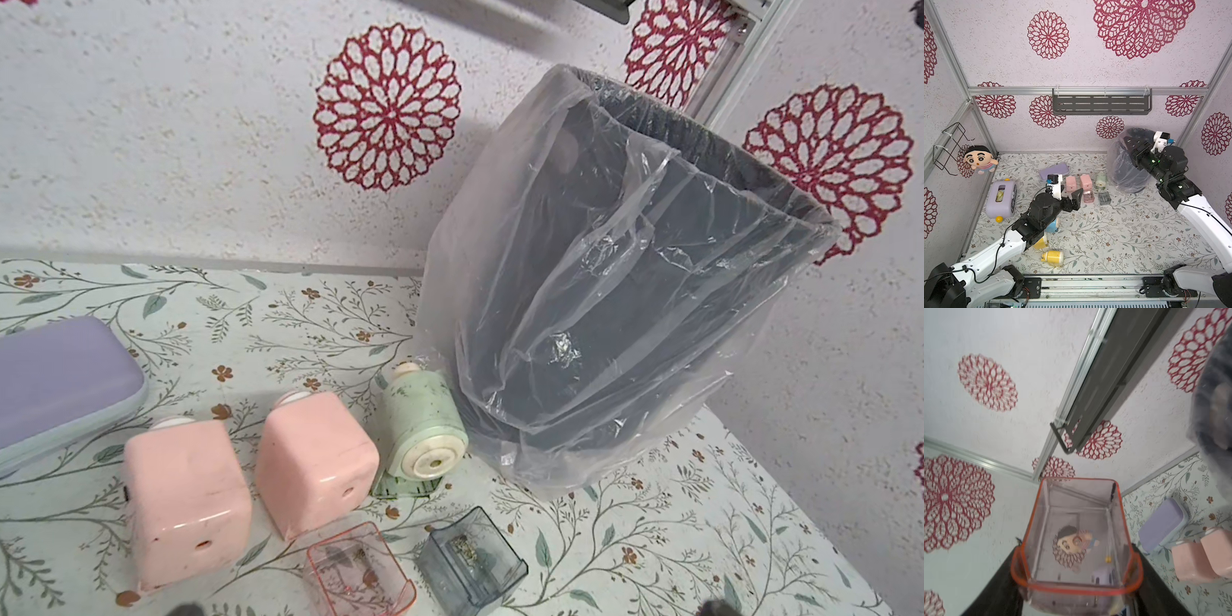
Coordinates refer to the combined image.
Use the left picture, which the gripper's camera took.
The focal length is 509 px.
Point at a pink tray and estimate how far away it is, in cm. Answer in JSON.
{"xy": [359, 584], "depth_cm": 34.1}
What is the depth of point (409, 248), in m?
0.663
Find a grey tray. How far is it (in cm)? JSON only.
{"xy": [472, 568], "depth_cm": 37.0}
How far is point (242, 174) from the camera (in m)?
0.515
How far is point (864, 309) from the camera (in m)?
0.598
